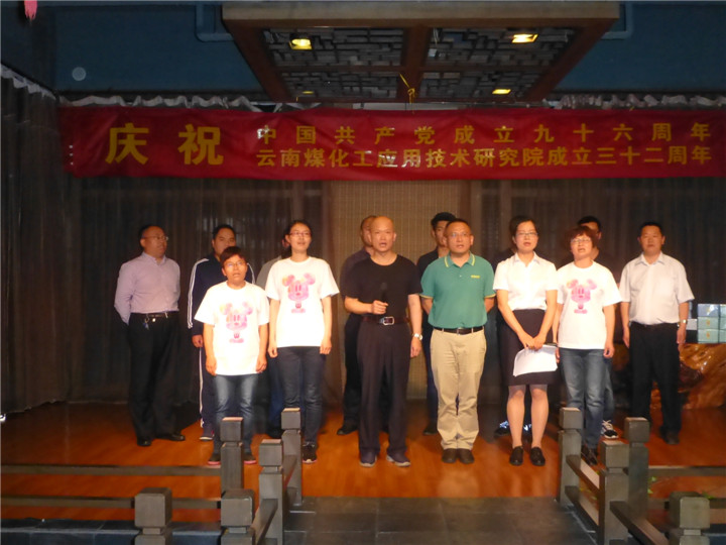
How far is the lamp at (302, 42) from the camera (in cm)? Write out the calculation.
Endpoints: (288, 43), (312, 43)
Real size ≈ 16.7 cm
Apparent size = 312 - 288 = 24 px
Focal length ≈ 820 px
Distance = focal length · real size / apparent size = 820 · 16.7 / 24 = 570.6 cm
